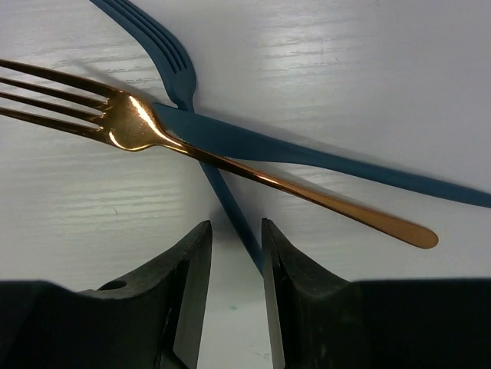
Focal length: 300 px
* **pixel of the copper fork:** (x=130, y=127)
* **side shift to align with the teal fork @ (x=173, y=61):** left 2.4 cm
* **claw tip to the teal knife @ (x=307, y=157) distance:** 4.7 cm
